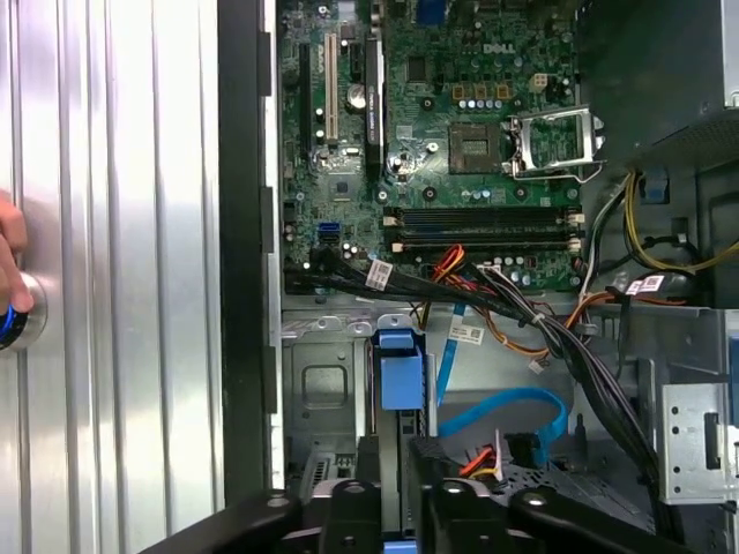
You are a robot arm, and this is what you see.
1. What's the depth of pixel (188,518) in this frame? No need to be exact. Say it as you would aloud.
thirty-eight centimetres
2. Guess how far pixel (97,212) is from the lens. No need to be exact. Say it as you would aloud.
thirty-eight centimetres
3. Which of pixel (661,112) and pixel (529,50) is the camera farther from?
pixel (529,50)
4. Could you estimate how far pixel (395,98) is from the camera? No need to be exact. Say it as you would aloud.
thirty-eight centimetres
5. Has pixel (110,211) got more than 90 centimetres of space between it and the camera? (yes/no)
no
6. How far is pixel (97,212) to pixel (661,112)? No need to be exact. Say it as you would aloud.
forty-three centimetres
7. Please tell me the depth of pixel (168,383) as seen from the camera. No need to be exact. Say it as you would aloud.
thirty-eight centimetres
